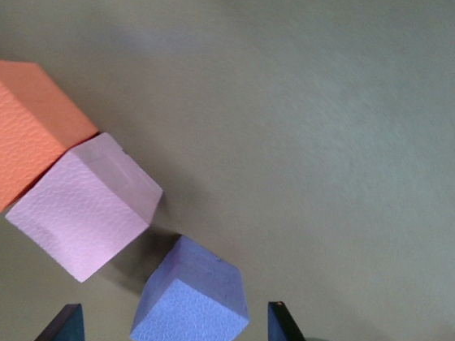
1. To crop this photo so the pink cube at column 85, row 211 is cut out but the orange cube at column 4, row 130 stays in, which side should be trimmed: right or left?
Right.
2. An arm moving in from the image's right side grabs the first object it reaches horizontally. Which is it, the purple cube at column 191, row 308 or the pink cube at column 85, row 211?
The purple cube.
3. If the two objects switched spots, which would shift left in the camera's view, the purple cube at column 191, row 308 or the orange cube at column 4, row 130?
The purple cube.
